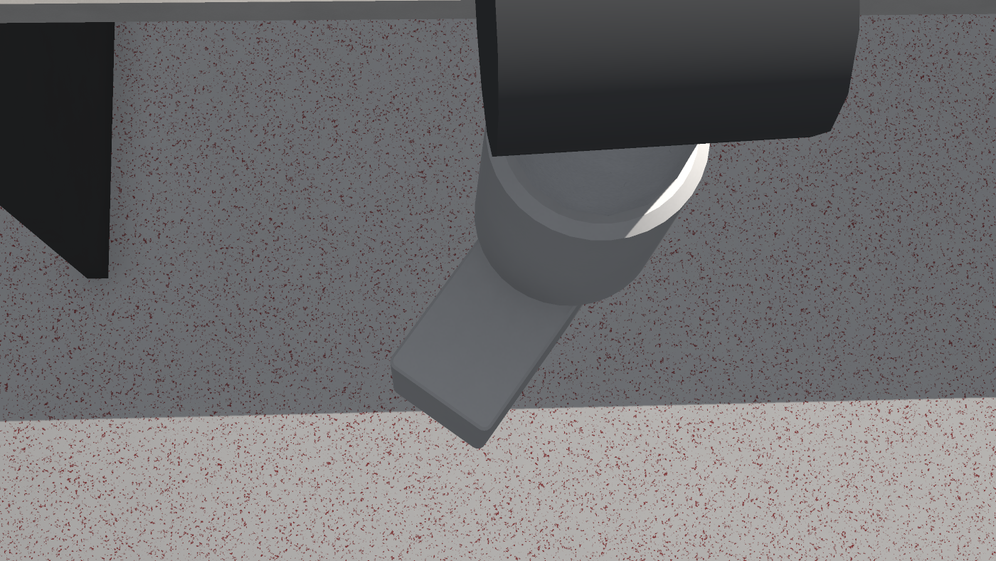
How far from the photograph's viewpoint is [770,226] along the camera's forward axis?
55.58 inches

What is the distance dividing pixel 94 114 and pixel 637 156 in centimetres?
113.6

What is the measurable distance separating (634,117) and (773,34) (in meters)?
0.026

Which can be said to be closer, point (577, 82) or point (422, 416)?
point (577, 82)

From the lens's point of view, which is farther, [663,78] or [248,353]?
[248,353]

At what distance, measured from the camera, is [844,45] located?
0.226 m

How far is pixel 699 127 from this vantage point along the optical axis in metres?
0.238

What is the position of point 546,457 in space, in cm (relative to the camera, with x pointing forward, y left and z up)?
(135.5, -4.7, -17.0)

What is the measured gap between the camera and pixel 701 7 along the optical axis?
0.221 meters

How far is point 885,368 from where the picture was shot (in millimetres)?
1389

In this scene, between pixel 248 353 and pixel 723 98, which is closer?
pixel 723 98

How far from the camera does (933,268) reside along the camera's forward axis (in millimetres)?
1412

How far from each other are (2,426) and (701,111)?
1.224m

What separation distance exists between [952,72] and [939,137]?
73 mm

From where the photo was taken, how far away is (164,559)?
1.319 meters

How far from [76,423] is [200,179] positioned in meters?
0.265

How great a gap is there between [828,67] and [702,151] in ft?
0.289

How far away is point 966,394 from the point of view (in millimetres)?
1388

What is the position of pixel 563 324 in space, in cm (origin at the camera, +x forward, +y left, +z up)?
(38.2, -1.8, -1.2)

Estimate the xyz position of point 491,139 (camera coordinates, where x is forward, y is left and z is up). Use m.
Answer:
(0.250, 0.001, 0.025)

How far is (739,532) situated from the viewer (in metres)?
1.350
